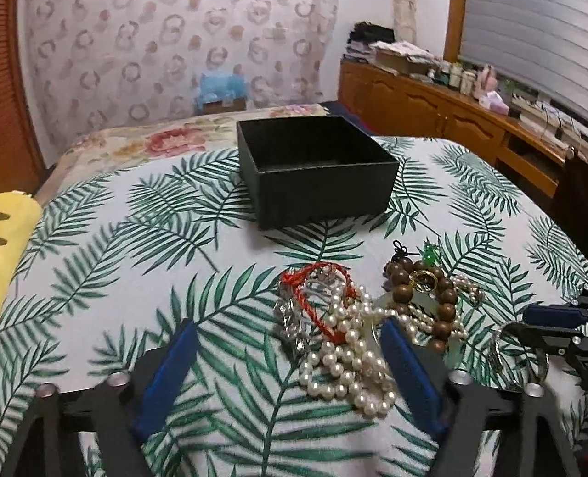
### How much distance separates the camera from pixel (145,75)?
60.4 in

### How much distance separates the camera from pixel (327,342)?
6.0 in

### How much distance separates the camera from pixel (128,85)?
59.7 in

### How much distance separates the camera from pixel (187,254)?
8.5 in

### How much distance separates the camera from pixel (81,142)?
39.5 in

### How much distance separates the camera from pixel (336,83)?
83.2 in

